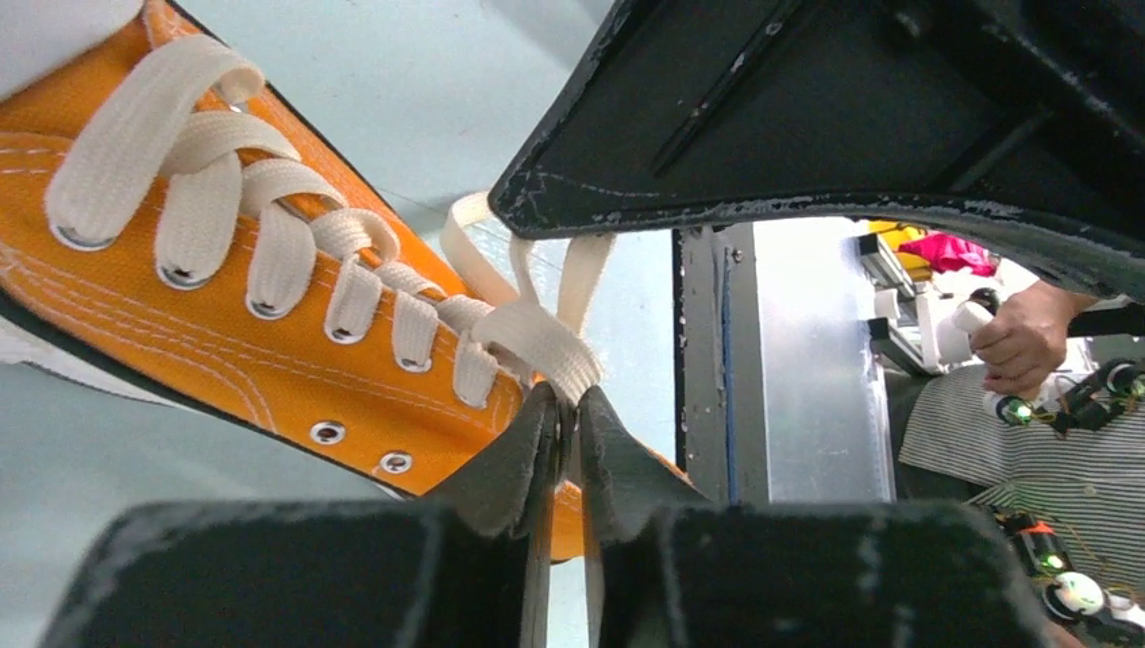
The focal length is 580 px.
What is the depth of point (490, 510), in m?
0.072
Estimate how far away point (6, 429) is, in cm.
12.4
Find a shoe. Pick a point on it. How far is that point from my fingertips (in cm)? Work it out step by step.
Where the fingertips would meet: pixel (566, 394), depth ≈ 14.9 cm
Shoe: pixel (224, 286), depth ≈ 11.8 cm
Ahead = object depth - fingertip depth = 11.8 - 14.9 = -3.1 cm
Right of the fingertips ≈ -7.0 cm
Down from the fingertips ≈ -2.6 cm
Total distance = √(ahead² + right² + down²) = √((-3.1)² + (-7.0)² + (-2.6)²) = 8.1 cm
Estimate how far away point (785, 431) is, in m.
0.476
